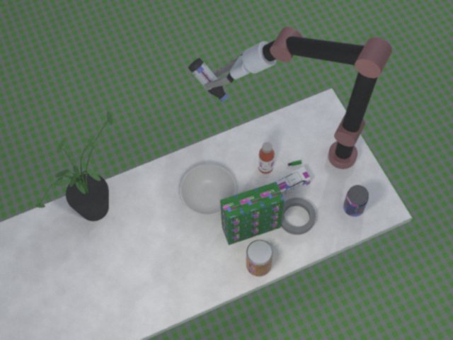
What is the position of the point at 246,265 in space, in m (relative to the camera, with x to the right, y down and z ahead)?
(0.058, 0.274, 2.007)

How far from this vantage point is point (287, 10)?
3.405 m

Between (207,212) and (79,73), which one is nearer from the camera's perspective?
(207,212)

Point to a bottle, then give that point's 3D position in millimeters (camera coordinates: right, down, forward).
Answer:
(207, 78), at (-60, -282, 2163)

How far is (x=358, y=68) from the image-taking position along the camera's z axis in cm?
170.5

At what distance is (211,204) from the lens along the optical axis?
6.935 feet

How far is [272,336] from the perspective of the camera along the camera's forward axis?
2.707 metres

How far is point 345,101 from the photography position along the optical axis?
317.0 cm

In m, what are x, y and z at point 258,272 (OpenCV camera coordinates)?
(0.091, 0.288, 1.976)

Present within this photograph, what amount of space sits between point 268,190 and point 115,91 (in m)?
1.508

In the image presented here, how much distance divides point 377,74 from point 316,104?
0.583 m

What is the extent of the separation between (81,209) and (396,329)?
1383mm

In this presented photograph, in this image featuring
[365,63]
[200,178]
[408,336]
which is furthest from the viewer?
[408,336]

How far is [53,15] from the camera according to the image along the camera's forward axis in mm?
3416

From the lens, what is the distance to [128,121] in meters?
3.145

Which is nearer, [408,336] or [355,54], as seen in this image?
[355,54]

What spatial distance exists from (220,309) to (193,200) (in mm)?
792

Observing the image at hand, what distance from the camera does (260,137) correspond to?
2.217 metres

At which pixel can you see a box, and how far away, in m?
[252,212], 1.899 m
